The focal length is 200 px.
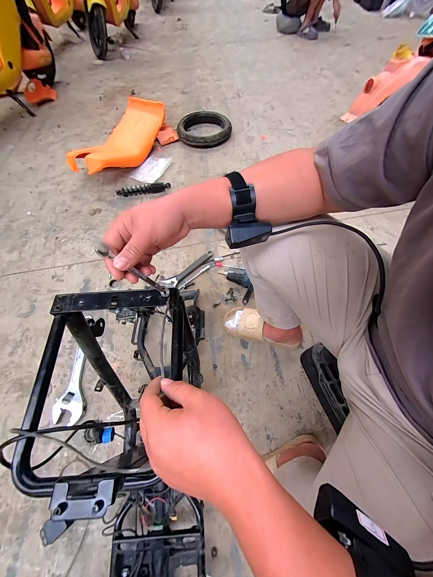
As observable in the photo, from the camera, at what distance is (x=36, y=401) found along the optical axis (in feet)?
0.93

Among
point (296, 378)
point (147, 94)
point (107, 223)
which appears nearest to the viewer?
point (296, 378)

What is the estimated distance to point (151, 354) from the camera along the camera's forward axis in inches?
27.60

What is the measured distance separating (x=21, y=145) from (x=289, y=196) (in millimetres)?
1857

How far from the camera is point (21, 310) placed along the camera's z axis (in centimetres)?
78.5

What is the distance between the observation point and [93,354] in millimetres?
422

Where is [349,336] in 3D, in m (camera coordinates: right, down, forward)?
(0.245, 0.090, 0.364)

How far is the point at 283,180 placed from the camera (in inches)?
11.28

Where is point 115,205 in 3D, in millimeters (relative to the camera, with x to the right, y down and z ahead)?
(-541, -444, 1048)

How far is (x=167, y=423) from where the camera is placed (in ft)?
0.61

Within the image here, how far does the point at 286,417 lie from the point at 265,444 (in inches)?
3.96

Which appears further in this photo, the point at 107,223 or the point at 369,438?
the point at 107,223

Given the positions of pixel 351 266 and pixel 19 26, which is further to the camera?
pixel 19 26

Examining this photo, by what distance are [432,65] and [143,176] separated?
47.34 inches

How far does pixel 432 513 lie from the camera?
0.21 m

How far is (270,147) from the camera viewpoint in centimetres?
128.0

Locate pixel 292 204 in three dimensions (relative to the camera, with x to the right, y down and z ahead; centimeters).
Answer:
(11.6, -12.9, 30.1)

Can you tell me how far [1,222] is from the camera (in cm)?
98.5

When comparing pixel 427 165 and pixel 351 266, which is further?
pixel 351 266

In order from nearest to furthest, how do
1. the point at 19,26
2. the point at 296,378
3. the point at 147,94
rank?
the point at 296,378 → the point at 19,26 → the point at 147,94

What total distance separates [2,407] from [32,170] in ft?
4.09

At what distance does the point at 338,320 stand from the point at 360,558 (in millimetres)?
287

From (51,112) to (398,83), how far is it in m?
2.13
